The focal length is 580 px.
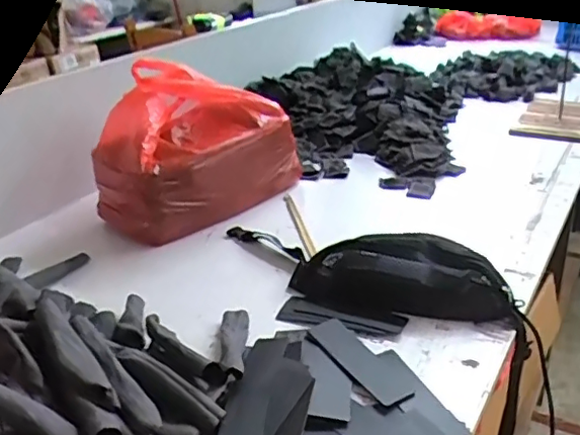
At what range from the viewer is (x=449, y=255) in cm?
76.9

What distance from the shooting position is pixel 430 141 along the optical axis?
1207mm

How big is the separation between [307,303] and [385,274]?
0.114 metres

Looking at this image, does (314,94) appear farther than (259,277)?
Yes

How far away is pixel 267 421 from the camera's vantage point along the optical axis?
634mm

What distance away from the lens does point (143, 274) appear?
88.3 cm

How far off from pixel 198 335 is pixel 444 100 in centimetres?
93.4

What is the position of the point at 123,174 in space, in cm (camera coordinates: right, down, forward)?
(-26.3, -6.8, 91.3)

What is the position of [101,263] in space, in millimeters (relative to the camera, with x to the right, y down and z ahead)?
(-306, 75, 934)

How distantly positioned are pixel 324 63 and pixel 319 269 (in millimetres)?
775

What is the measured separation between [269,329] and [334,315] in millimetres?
88

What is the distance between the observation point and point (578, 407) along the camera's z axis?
160.2 cm

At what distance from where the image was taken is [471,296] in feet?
2.478

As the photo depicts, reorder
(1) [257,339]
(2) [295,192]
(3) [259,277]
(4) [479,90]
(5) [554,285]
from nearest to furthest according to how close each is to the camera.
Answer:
1. (1) [257,339]
2. (3) [259,277]
3. (2) [295,192]
4. (5) [554,285]
5. (4) [479,90]

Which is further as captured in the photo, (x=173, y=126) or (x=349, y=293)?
(x=173, y=126)

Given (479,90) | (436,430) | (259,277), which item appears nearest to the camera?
(436,430)

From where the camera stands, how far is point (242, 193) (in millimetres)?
1120

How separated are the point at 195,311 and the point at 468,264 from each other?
37.5cm

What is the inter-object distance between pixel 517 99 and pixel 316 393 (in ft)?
3.615

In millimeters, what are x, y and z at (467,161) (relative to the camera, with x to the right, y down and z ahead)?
(383, -121, 1245)

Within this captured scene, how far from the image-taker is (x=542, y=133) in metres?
1.328

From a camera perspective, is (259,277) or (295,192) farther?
(295,192)

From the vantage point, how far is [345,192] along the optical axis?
3.862 feet
